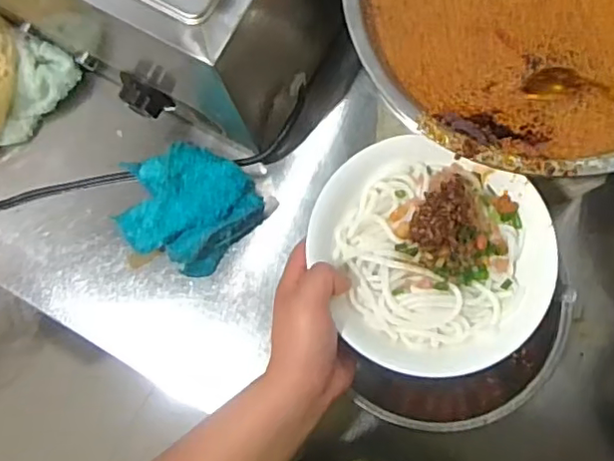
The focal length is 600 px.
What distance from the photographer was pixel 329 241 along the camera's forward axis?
0.45 meters

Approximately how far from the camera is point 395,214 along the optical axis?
0.45 meters

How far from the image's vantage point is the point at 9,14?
0.60m

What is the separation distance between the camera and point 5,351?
1.02 metres

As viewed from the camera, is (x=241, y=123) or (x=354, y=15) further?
(x=241, y=123)

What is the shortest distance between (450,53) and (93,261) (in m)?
0.39

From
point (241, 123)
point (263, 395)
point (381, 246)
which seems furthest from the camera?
point (241, 123)

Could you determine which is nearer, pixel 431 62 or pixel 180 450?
pixel 180 450

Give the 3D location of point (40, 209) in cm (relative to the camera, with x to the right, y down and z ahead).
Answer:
(-27.0, -2.2, 60.9)

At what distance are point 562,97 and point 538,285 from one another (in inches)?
5.82

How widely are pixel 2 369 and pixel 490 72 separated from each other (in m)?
0.95

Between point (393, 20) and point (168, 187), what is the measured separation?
260 mm

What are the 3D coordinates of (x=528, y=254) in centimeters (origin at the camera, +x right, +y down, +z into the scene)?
(16.1, 1.8, 43.5)

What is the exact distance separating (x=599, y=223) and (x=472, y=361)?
333 mm

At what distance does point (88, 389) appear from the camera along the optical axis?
1467 millimetres

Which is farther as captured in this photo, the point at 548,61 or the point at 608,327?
the point at 608,327

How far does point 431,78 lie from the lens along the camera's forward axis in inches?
18.57

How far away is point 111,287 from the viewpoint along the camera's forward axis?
23.34 inches

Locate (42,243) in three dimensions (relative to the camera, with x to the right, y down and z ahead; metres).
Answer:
(-0.265, 0.013, 0.603)

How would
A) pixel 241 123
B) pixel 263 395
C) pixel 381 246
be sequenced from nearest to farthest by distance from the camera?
1. pixel 263 395
2. pixel 381 246
3. pixel 241 123

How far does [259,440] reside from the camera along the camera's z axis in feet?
1.29

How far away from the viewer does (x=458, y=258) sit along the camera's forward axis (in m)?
0.43

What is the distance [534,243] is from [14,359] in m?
0.94
